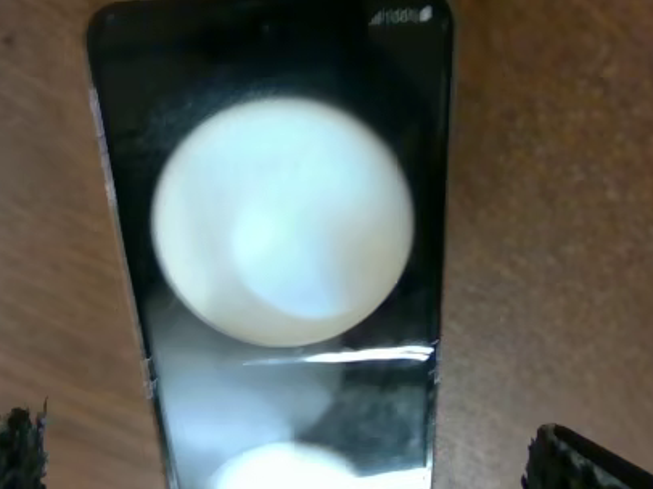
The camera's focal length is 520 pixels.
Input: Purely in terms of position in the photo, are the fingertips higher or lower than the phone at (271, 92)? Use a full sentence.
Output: The fingertips are lower in the photo.
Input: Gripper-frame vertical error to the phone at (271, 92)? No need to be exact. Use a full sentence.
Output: In the tool frame, the vertical correction needed to align with the phone at (271, 92) is 6 cm up.
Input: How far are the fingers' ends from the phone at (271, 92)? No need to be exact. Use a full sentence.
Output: The phone is located 7 cm from the end effector's fingertips.
